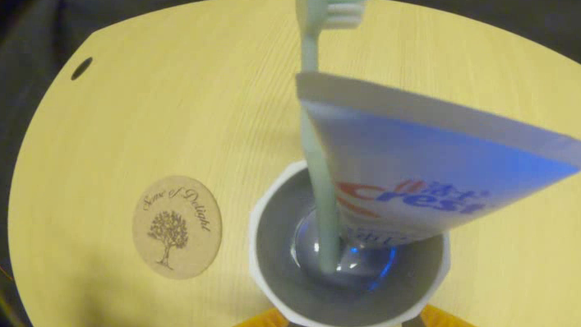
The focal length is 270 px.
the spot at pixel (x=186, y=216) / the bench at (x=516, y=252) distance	27 cm
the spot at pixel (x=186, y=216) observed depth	20 cm
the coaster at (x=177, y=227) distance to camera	19 cm
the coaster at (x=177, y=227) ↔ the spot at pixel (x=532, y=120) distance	35 cm
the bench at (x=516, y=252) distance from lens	15 cm
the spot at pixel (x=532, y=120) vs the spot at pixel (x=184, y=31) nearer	The spot at pixel (x=532, y=120)
